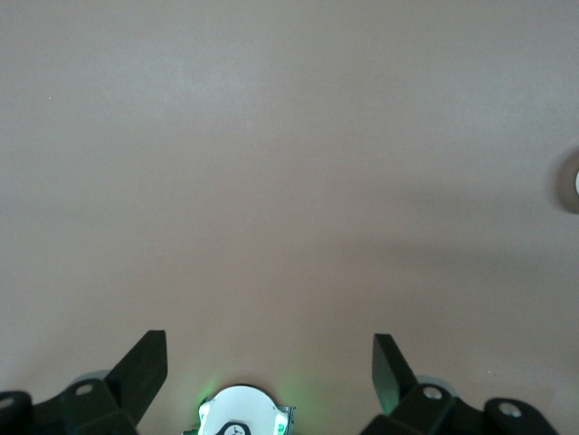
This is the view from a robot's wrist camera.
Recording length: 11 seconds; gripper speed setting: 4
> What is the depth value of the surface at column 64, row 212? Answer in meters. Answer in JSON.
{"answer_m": 0.650}
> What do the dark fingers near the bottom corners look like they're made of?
They look like black plastic or metal, with round screws set into them.
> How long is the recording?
The recording is 11 seconds long.
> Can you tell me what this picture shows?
It shows a mostly bare, pale greyish-beige surface, with two black gripper fingers and a white rounded device with a green glow along the bottom, and part of a round white object at the right edge.
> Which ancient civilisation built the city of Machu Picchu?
The Inca
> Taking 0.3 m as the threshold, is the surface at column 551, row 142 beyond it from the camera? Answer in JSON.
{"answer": true}
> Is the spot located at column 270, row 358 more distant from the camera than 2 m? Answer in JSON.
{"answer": false}
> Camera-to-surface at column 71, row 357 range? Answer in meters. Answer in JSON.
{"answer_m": 0.727}
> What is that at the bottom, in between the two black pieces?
A white rounded device with green lights
